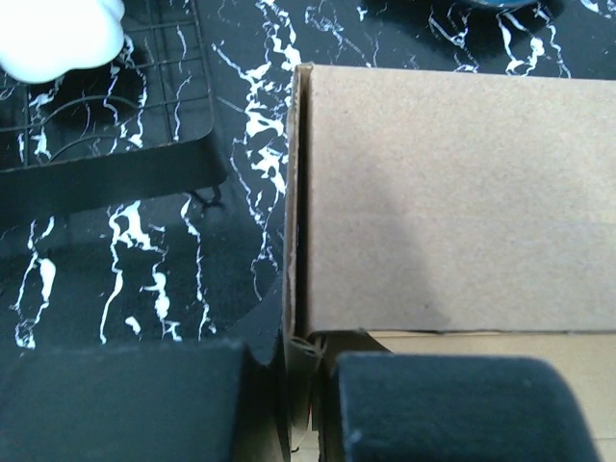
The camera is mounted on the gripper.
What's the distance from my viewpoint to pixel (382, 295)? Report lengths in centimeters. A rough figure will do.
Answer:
6 cm
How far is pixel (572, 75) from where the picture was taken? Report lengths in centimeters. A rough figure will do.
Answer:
32 cm
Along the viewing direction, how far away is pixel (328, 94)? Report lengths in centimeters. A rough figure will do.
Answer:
7 cm
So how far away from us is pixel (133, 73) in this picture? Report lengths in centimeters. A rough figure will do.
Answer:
29 cm
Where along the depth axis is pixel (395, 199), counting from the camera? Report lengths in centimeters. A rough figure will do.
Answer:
6 cm
